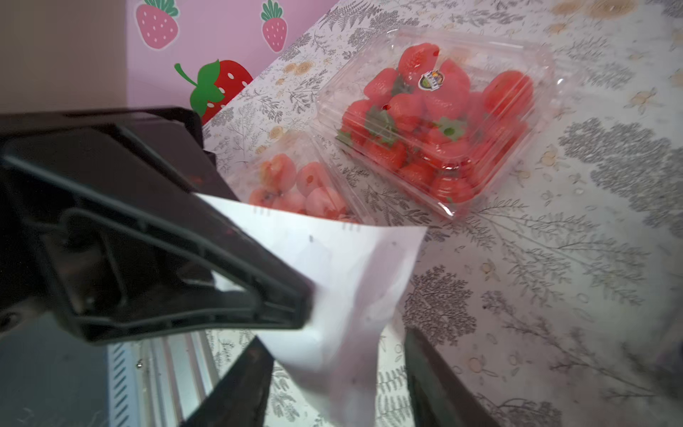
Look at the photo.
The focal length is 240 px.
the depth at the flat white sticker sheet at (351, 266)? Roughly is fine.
6 centimetres.
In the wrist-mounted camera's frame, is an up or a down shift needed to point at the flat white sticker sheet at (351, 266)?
Up.
